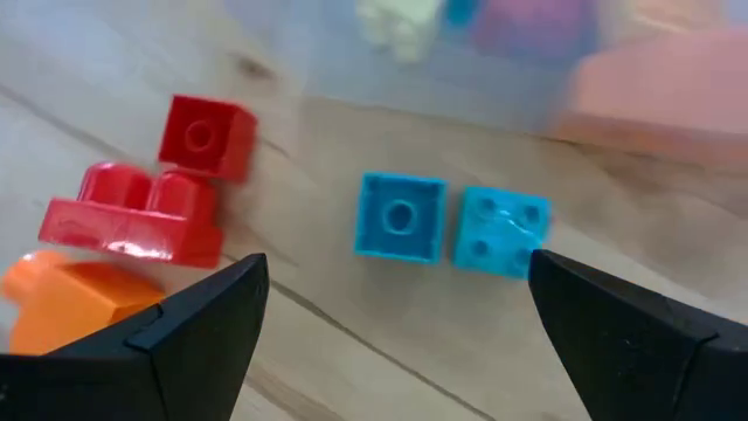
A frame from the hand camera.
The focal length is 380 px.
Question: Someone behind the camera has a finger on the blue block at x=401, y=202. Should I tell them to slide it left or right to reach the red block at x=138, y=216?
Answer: left

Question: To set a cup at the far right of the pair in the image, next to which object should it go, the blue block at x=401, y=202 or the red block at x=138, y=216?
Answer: the blue block

